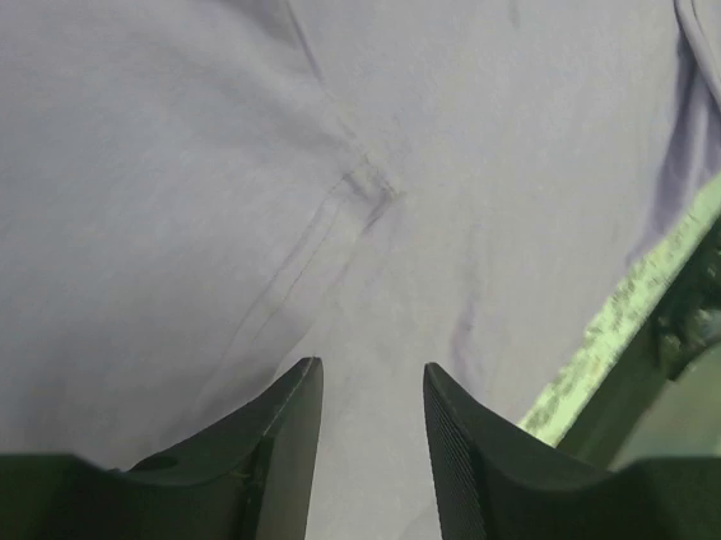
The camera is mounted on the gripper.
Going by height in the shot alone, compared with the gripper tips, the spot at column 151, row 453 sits lower.
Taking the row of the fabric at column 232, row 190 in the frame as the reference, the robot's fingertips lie below it.
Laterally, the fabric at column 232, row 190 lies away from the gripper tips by 4 cm left.
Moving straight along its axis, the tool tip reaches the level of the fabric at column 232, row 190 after 3 cm.
